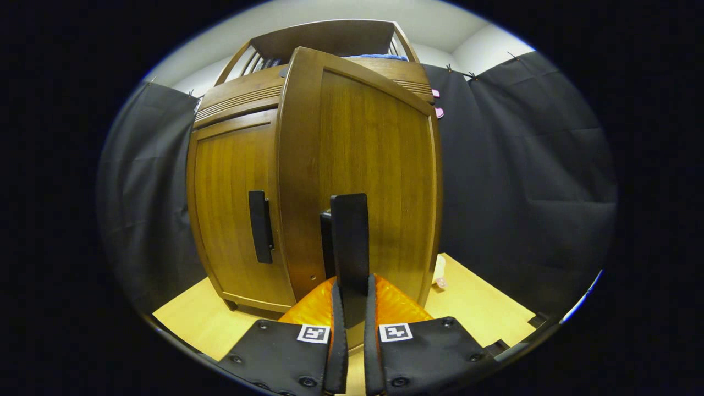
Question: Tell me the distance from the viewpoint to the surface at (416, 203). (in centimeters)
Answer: 27.6 centimeters

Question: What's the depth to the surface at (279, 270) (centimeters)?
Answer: 32.2 centimeters

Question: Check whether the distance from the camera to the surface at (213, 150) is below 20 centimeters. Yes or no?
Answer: no

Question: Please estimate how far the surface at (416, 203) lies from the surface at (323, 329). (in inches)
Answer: 10.0 inches

